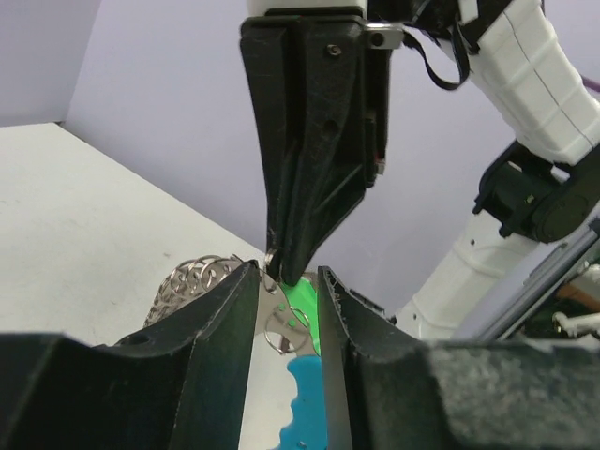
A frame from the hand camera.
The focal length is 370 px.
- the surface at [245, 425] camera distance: 42.8 cm
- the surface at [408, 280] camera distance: 80.5 cm
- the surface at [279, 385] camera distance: 50.3 cm
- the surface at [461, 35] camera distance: 24.3 cm
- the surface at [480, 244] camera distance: 41.2 cm
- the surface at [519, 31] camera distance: 26.0 cm
